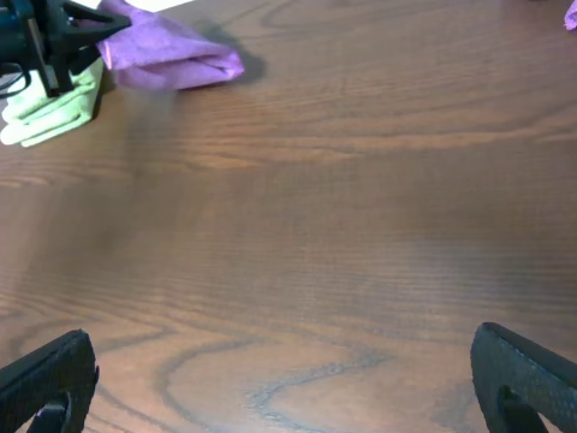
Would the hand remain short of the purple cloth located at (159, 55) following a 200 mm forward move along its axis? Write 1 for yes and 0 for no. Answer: 1
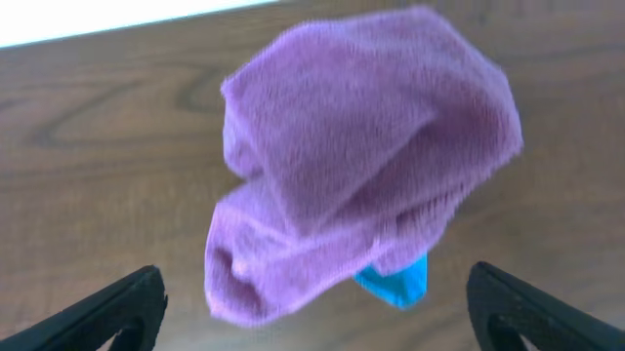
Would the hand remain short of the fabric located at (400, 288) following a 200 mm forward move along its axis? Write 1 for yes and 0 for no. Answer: 0
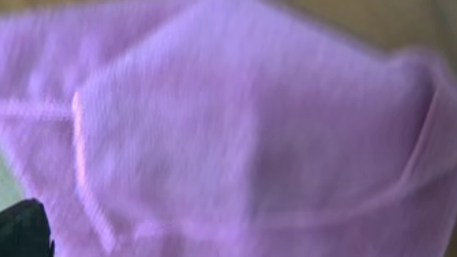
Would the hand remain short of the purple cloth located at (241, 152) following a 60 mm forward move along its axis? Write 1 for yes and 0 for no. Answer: 1
